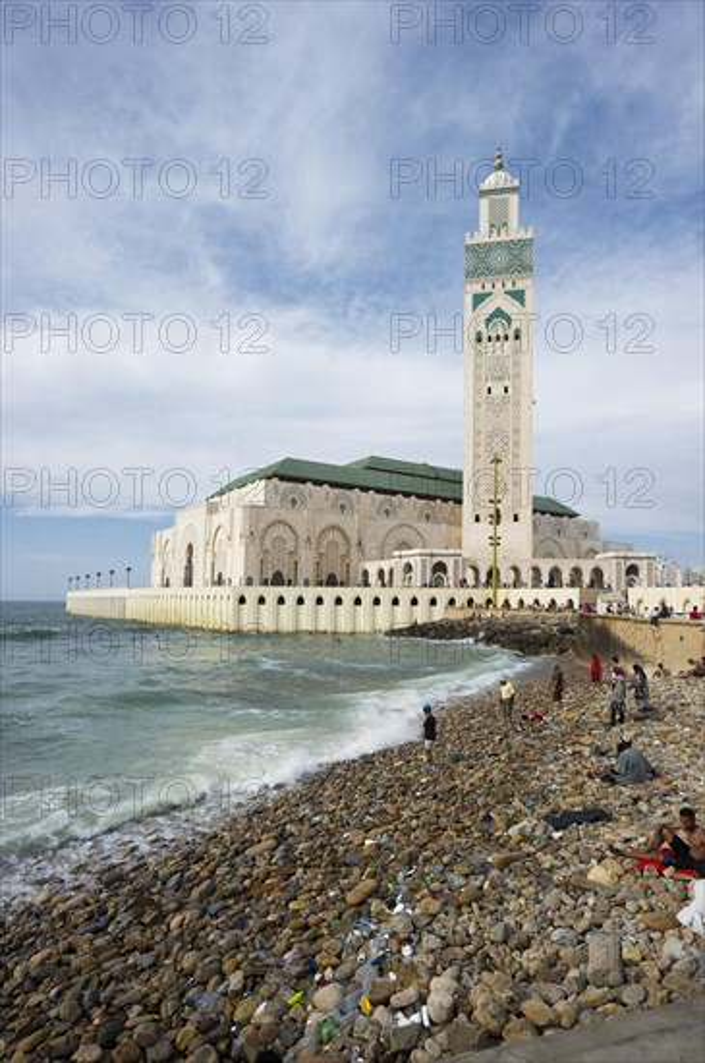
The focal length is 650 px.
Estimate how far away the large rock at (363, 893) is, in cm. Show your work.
Endpoints: (346, 905), (376, 880)
True size ≈ 37.3 cm
Apparent size = √((376 − 346)² + (905 − 880)²) = 39 px
Depth = focal length × true size ÷ apparent size = 650 × 37.3 ÷ 39 = 621.7 cm
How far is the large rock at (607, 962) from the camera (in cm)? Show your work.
Endpoints: (605, 931), (605, 986)
True size ≈ 38.2 cm
Apparent size = 986 − 931 = 55 px
Depth = focal length × true size ÷ apparent size = 650 × 38.2 ÷ 55 = 451.5 cm
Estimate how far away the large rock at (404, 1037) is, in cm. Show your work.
Endpoints: (388, 1037), (419, 1037)
True size ≈ 19.7 cm
Apparent size = 419 − 388 = 31 px
Depth = focal length × true size ÷ apparent size = 650 × 19.7 ÷ 31 = 413.1 cm
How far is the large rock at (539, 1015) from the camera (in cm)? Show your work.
Endpoints: (528, 999), (557, 1027)
True size ≈ 26.1 cm
Apparent size = √((557 − 528)² + (1027 − 999)²) = 40 px
Depth = focal length × true size ÷ apparent size = 650 × 26.1 ÷ 40 = 424.1 cm
